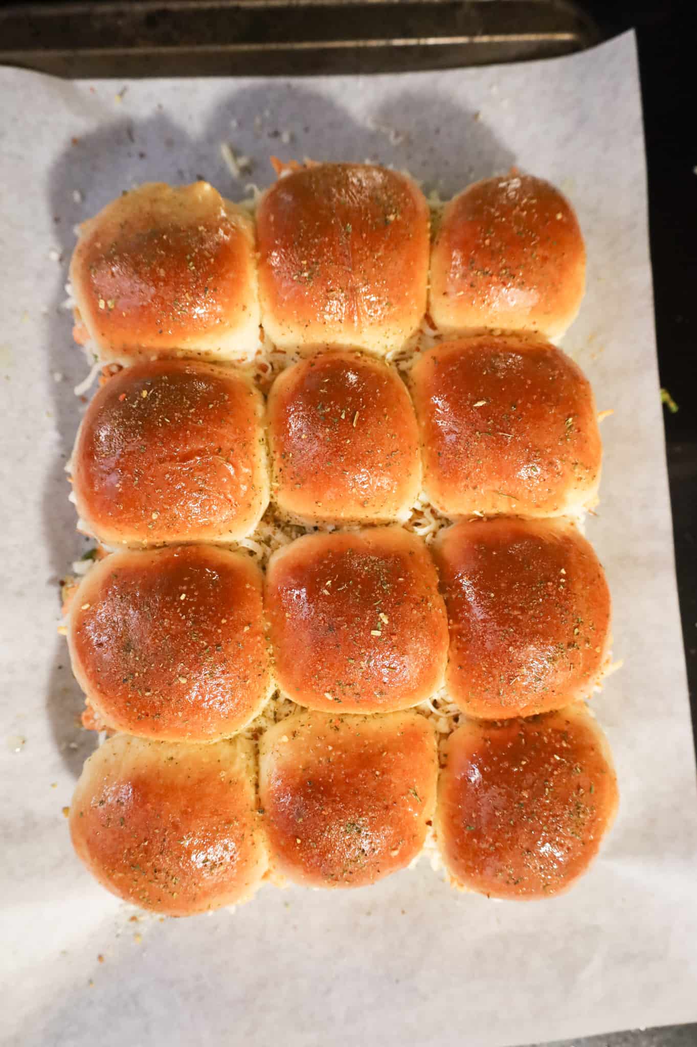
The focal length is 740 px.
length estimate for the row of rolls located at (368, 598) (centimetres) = 23.0
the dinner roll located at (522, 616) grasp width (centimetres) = 5.1
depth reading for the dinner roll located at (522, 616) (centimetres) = 23.3
